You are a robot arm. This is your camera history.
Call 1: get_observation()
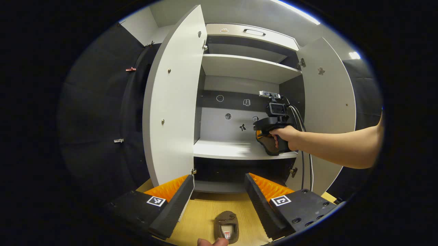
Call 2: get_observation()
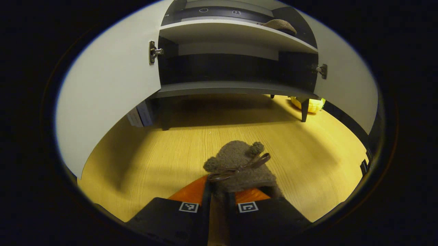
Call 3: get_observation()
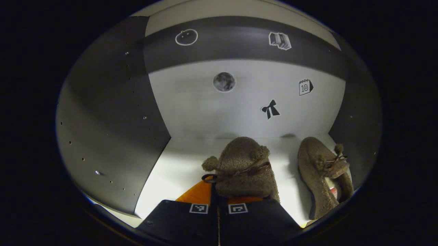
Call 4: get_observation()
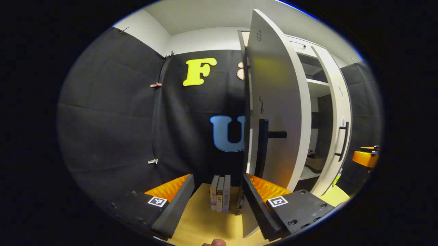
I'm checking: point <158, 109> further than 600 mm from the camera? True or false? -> true
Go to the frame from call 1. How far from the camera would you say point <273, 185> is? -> Maybe 97 mm.
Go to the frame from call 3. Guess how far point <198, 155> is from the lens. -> Estimated at 235 mm.
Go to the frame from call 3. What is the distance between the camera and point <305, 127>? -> Depth: 220 mm.
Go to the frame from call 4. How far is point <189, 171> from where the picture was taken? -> Maybe 903 mm.
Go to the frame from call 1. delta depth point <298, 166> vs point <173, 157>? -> It's 132 mm deeper.
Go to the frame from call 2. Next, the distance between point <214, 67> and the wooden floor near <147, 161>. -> 459 mm or so.
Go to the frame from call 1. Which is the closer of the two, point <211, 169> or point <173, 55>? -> Looks like point <173, 55>.
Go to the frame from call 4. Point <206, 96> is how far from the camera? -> It's roughly 880 mm from the lens.
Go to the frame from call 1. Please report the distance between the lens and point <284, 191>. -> 78 mm.
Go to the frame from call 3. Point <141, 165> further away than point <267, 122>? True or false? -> false
